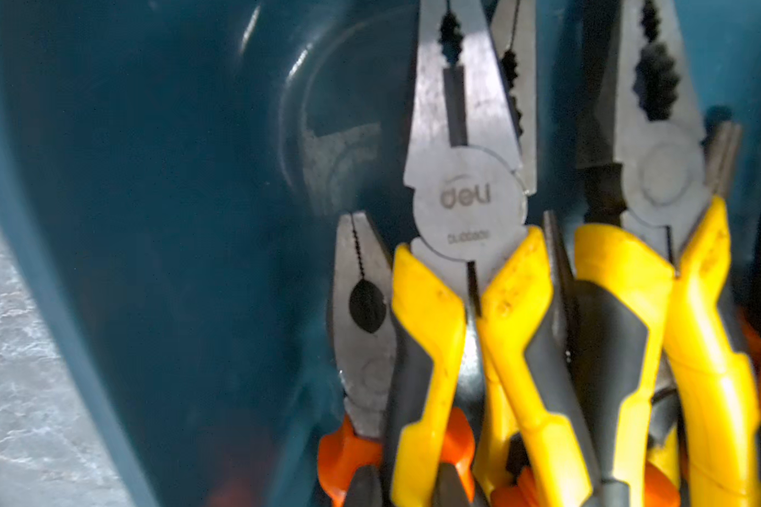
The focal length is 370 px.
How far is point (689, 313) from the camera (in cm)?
8.6
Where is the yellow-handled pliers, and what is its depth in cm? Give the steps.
Location: (652, 245)
Endpoints: (577, 297), (727, 273)
Apparent span = √((727 − 577)² + (297 − 273)²) = 152 px
True span ≈ 3.3 cm
Distance = focal length × true span / apparent span = 370 × 3.3 / 152 = 8.0 cm
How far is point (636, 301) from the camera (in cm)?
8.1
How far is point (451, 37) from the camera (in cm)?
7.5
